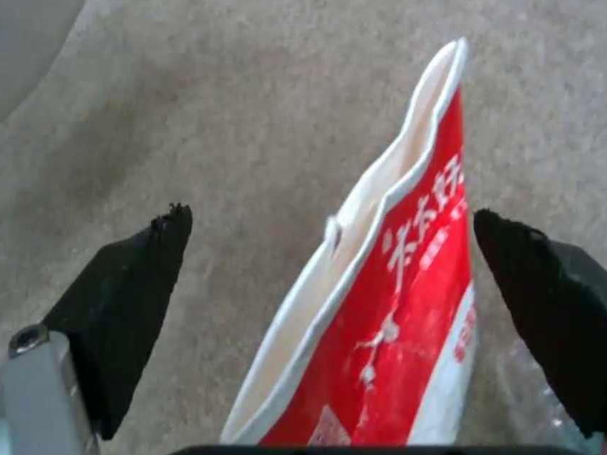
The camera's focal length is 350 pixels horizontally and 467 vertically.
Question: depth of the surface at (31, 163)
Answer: Roughly 27.3 centimetres.

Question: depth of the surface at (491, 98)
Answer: Roughly 25.5 centimetres.

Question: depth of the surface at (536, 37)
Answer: Roughly 27.8 centimetres.

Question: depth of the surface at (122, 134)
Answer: Roughly 27.5 centimetres.

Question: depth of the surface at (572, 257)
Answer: Roughly 8.8 centimetres.

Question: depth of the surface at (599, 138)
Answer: Roughly 23.0 centimetres.

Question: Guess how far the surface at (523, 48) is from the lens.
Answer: I'd say 27.5 centimetres.

